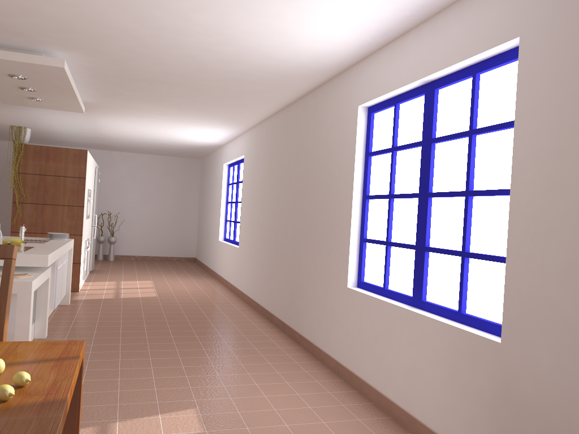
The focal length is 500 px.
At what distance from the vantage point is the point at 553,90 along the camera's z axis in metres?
2.13

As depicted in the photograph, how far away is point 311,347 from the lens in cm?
457

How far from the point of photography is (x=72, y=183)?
275 inches

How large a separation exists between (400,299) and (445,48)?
5.27ft

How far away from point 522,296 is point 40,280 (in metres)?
3.58

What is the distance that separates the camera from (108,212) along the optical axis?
38.0ft

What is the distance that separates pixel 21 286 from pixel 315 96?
9.98ft

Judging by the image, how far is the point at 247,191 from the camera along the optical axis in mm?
7403

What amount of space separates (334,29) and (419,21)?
551 mm

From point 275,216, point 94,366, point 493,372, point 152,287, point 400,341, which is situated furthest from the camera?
point 152,287

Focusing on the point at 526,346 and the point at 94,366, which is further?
the point at 94,366

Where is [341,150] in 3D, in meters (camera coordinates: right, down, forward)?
(0.44, -0.56, 4.22)

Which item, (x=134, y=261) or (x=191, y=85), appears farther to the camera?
(x=134, y=261)

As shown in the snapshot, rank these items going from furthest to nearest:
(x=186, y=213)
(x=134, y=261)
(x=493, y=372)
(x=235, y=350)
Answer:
(x=186, y=213)
(x=134, y=261)
(x=235, y=350)
(x=493, y=372)

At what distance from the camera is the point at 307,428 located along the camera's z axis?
2945 mm

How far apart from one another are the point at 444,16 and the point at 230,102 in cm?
322

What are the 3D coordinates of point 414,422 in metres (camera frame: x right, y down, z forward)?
(0.74, 1.21, 2.95)

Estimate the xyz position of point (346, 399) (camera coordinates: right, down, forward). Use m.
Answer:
(0.39, 1.26, 3.47)

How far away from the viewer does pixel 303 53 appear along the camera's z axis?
385 centimetres

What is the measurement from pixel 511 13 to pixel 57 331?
15.0 ft

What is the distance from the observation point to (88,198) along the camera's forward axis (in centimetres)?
762

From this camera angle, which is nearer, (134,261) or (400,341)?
(400,341)

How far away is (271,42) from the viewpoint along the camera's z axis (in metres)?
3.65
